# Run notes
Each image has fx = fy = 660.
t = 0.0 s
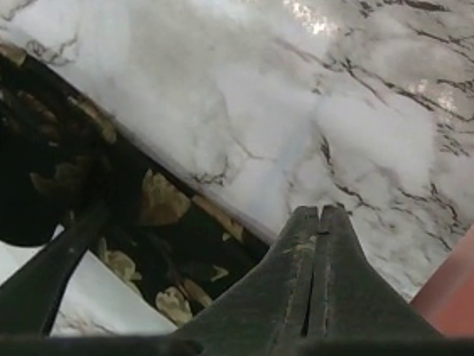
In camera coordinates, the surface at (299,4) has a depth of 21 cm.
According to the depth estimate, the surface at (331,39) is 21 cm from the camera.
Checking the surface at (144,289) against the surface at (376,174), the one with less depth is the surface at (376,174).
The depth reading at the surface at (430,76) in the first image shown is 19 cm.
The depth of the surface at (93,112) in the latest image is 27 cm.
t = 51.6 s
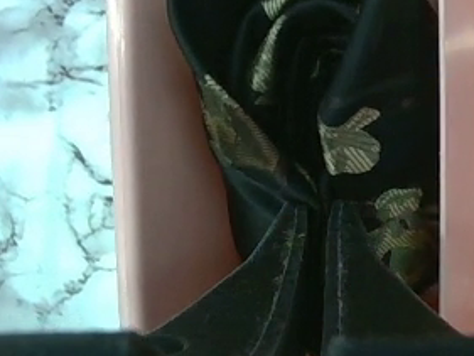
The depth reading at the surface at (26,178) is 26 cm.
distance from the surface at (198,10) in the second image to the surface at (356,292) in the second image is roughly 7 cm
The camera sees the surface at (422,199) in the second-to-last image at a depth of 21 cm.
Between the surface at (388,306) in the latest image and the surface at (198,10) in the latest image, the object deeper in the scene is the surface at (198,10) in the latest image.
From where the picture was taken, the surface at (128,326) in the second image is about 14 cm away.
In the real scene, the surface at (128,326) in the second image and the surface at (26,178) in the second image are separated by 14 cm, point to point.
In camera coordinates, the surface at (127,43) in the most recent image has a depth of 14 cm.
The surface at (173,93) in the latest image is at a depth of 15 cm.
